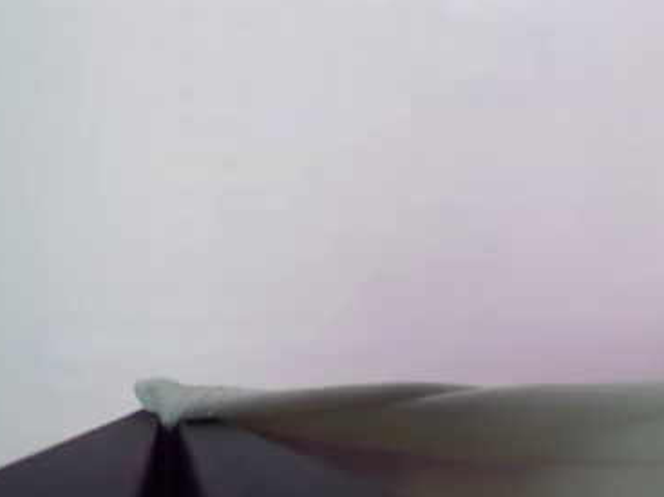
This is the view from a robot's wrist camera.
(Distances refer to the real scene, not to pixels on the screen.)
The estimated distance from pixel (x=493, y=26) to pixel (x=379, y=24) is 84 mm.
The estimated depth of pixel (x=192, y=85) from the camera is 336 mm.
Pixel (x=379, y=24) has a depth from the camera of 358 mm.
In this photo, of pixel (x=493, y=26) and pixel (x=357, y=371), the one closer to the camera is pixel (x=493, y=26).
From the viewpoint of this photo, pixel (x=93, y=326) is 376 mm away.
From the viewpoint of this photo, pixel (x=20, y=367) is 370 mm away.
